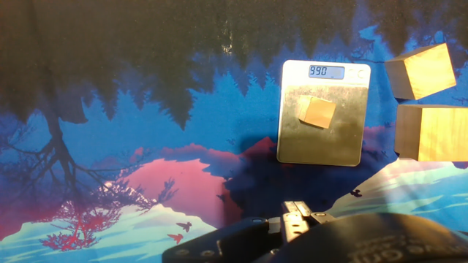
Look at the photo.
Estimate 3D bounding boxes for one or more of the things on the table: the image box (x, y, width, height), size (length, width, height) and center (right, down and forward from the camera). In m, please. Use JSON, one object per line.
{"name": "digital kitchen scale", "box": [277, 60, 94, 107], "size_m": [0.126, 0.105, 0.047], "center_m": [0.109, -0.019, 0.394]}

